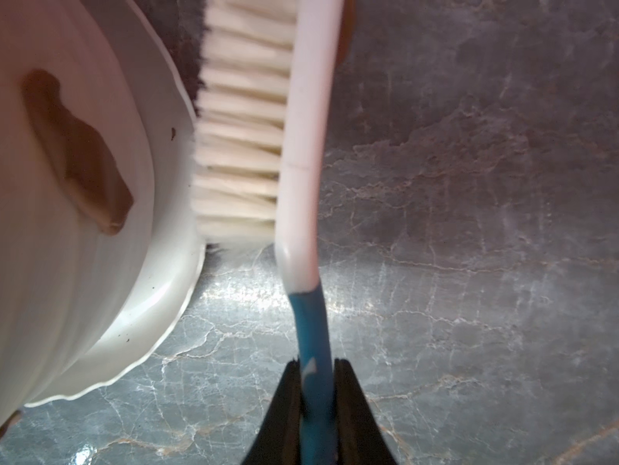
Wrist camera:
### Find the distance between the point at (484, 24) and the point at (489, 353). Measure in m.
Somewhere around 0.179 m.

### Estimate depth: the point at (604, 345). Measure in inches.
Close to 6.6 in.

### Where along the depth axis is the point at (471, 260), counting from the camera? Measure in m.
Around 0.155 m.

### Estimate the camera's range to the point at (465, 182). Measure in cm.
Maybe 14.6 cm.

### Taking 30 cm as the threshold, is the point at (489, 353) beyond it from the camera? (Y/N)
N

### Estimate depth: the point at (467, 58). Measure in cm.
Somewhere near 13.3 cm.

